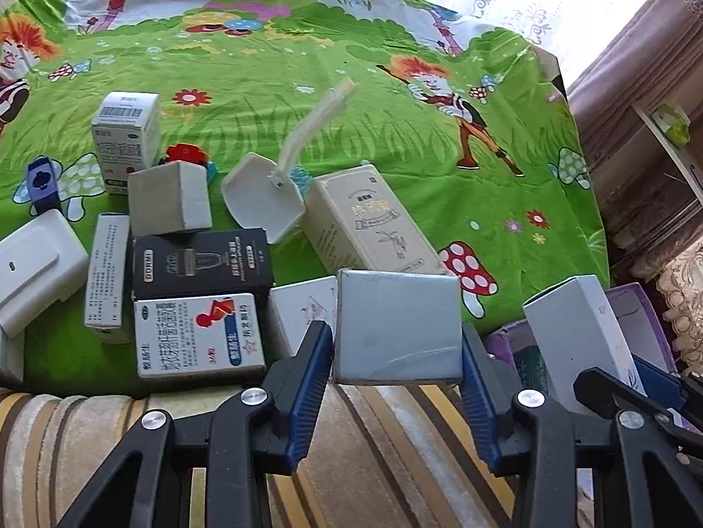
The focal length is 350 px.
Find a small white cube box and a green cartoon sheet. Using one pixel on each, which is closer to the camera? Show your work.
Small white cube box: at (401, 323), depth ~ 10.1 cm
Green cartoon sheet: at (239, 42), depth ~ 37.4 cm
Comparison: 10.1 < 37.4
Answer: small white cube box
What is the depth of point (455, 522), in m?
0.10
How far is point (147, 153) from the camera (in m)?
0.19
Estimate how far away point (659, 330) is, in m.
0.37
